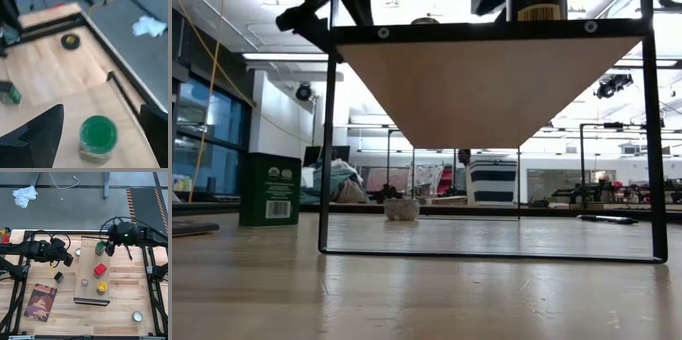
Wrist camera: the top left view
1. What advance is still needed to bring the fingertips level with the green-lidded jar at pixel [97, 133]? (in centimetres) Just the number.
4.8
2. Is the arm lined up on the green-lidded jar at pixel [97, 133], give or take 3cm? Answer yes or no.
No
